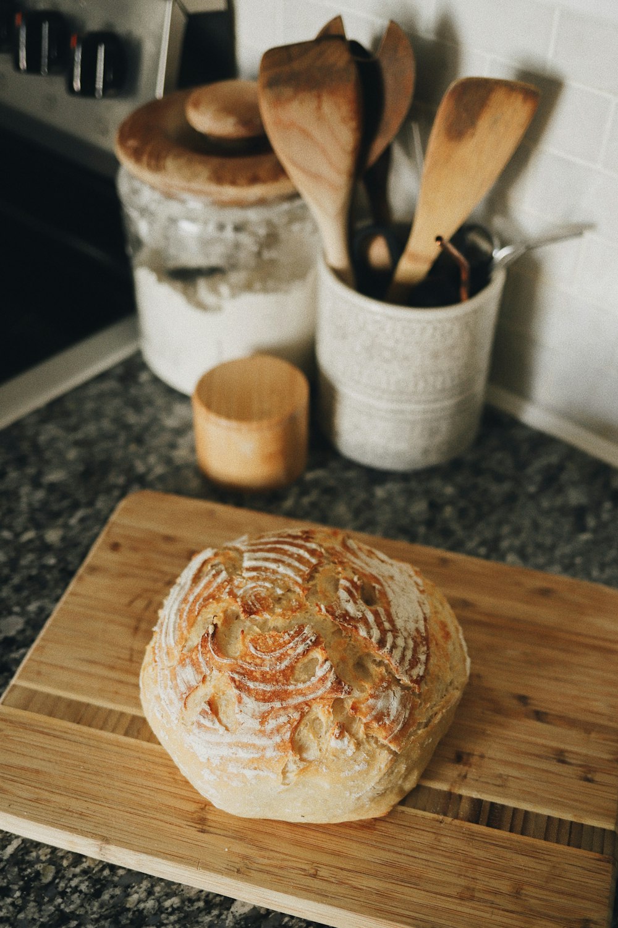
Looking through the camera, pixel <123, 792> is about 79.8 cm away.
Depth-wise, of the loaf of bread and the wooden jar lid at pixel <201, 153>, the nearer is the loaf of bread.
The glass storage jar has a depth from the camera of 96.6 cm.
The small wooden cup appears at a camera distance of 93.6 cm.
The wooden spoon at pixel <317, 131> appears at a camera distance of 88.2 cm.
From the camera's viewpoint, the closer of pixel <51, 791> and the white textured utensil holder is pixel <51, 791>.
